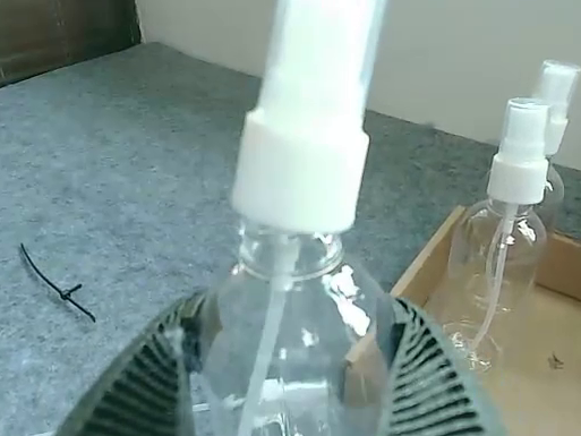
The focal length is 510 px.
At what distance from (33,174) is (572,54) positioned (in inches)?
18.22

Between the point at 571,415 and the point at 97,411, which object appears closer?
the point at 97,411

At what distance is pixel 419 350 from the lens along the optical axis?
0.100 meters

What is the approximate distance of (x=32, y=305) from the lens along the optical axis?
0.331 m

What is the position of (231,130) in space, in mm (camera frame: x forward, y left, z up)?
(514, 59, 88)

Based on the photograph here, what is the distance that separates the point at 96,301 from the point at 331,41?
11.45 inches

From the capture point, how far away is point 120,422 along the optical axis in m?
0.085

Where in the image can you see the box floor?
(573, 389)

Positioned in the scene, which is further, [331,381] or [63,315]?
[63,315]

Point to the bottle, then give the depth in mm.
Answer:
(301, 309), 103 mm

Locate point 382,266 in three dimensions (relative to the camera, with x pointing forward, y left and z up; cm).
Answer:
(34.5, -6.2, -3.3)

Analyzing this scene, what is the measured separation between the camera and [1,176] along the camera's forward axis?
460mm

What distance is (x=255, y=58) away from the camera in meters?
0.621

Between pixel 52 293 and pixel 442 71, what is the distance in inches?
14.77

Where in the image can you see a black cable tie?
(61, 292)

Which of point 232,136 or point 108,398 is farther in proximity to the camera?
point 232,136

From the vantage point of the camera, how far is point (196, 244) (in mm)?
373

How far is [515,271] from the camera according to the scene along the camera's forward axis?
0.232 meters

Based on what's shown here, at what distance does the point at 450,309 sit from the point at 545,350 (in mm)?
57

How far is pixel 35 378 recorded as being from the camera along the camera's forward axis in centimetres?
28.6
